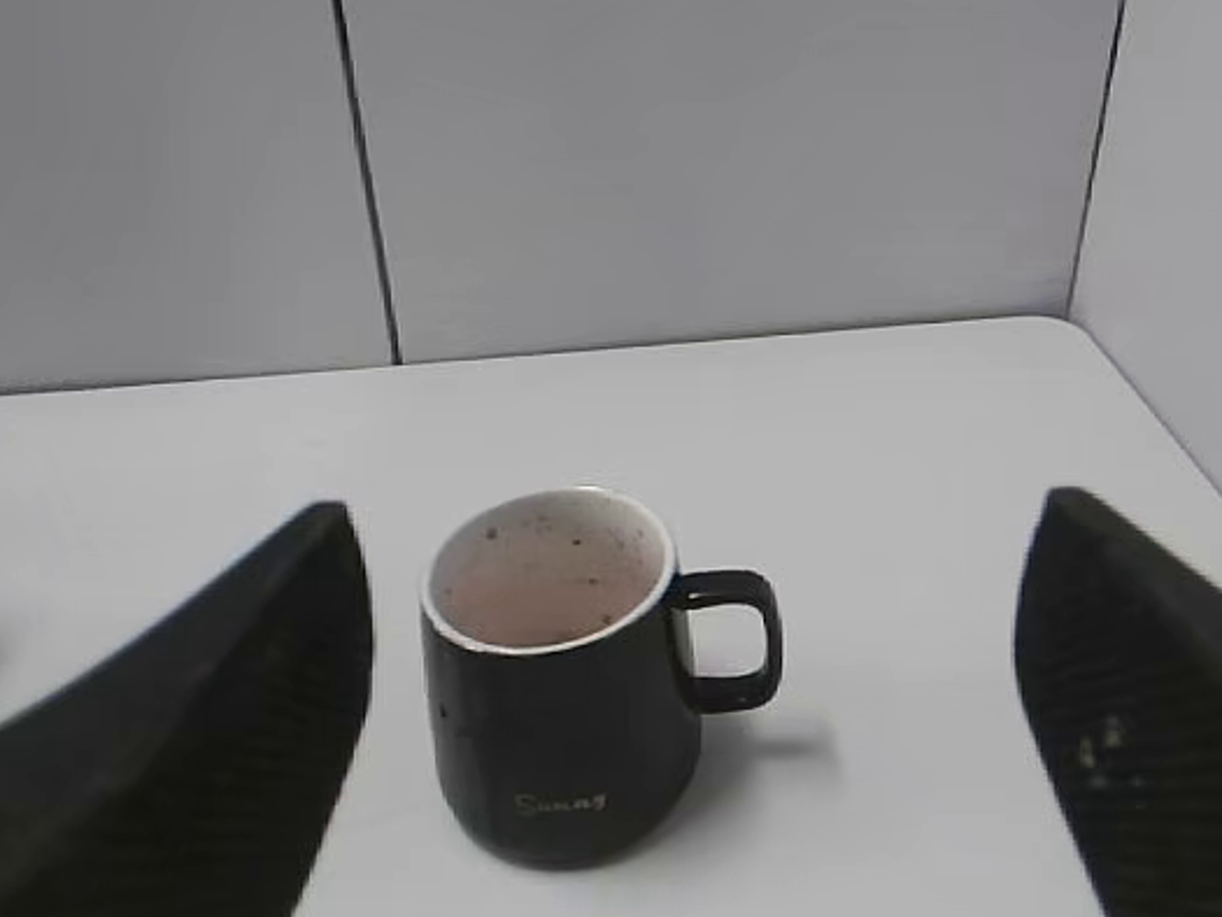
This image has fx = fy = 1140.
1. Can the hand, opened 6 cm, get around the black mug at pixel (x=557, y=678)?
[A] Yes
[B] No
B
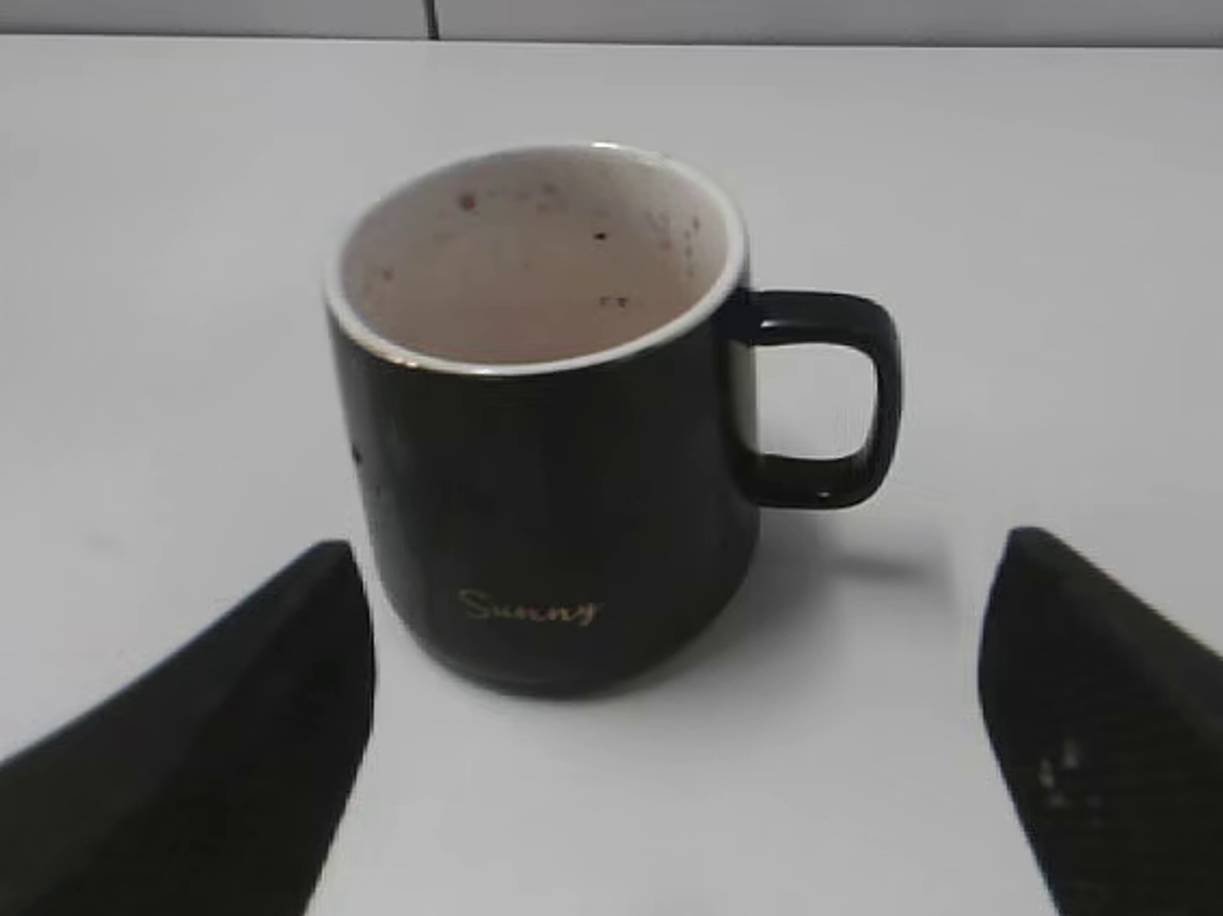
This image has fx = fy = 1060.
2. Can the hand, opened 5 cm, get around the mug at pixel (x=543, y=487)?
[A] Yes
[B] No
B
